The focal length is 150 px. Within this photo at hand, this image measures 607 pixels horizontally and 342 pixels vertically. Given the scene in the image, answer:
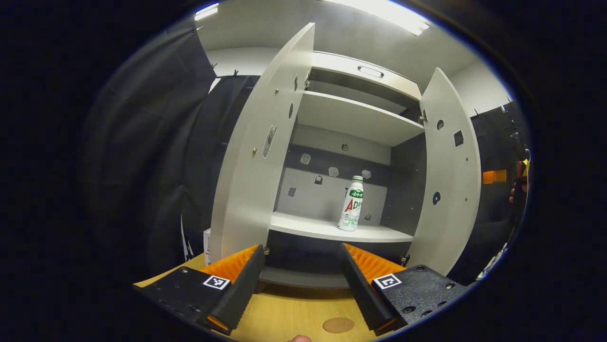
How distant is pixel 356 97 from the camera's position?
59.6cm

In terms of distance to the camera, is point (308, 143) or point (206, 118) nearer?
point (308, 143)

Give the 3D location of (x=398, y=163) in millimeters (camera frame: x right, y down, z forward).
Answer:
(447, -53, 606)

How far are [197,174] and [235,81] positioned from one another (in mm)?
951

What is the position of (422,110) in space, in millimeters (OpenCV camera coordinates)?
(497, -296, 429)

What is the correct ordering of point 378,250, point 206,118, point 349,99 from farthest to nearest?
point 206,118 → point 378,250 → point 349,99

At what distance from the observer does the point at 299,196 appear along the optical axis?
643mm

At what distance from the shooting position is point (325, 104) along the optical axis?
1.600ft

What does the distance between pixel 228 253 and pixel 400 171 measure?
697mm

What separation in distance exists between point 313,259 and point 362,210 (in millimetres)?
330

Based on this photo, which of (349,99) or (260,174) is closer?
(260,174)

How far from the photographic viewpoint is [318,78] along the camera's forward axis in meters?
0.526

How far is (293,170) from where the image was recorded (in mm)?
650

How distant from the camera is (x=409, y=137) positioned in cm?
52.6

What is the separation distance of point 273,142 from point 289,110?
4.58 inches

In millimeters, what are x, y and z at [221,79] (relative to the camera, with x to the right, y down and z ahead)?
(-745, -976, 987)

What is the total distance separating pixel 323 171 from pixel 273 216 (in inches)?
12.31

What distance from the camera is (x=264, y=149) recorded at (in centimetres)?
18.7

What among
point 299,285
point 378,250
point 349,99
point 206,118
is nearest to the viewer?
point 299,285

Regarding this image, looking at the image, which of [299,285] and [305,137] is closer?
[299,285]

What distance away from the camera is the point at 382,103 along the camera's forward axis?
0.582 meters

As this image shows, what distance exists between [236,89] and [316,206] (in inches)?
47.34

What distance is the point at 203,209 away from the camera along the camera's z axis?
2.680ft
